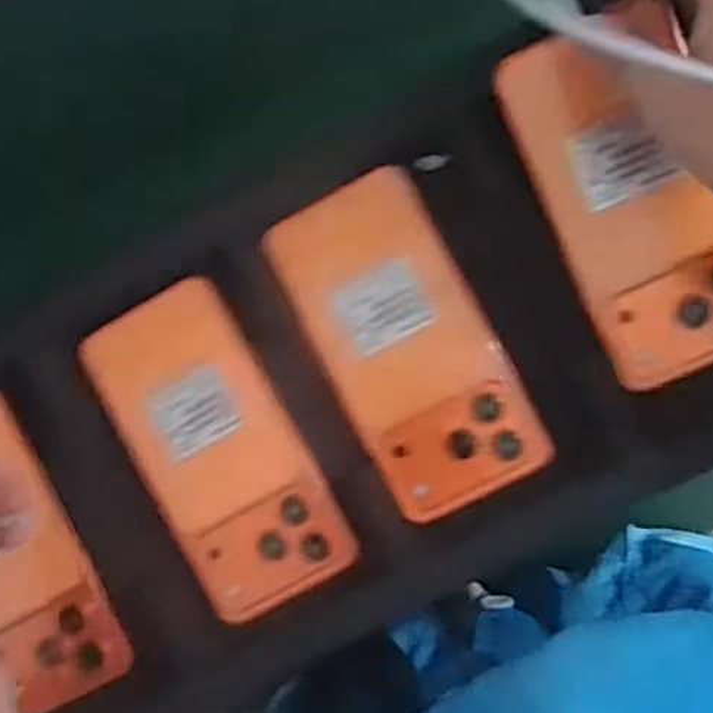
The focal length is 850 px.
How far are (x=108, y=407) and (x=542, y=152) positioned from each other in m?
0.238

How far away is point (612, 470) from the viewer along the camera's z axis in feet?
1.342

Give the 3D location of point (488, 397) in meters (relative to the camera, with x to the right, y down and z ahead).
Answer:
(0.061, 0.020, 0.410)

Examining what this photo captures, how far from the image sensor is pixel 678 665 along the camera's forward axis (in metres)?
0.354

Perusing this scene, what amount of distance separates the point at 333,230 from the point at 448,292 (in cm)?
6.3

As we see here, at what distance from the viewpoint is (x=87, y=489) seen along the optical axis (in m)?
0.404

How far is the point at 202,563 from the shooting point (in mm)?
409

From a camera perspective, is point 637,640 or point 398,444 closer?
point 637,640

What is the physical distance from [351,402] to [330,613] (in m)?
0.105

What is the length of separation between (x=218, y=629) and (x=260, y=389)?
121 mm

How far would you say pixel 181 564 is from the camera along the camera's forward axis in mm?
409

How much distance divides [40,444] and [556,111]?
0.945 ft

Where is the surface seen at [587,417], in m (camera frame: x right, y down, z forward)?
(0.107, 0.030, 0.411)

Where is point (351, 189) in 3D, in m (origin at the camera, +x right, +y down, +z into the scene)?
(-0.004, -0.080, 0.414)

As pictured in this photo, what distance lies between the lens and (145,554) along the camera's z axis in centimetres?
40.8

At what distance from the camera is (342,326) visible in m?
0.416

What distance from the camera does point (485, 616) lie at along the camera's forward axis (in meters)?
0.523

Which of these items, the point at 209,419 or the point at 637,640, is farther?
the point at 209,419

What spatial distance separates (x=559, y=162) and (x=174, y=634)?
11.39 inches

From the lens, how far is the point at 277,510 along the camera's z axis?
1.348 ft
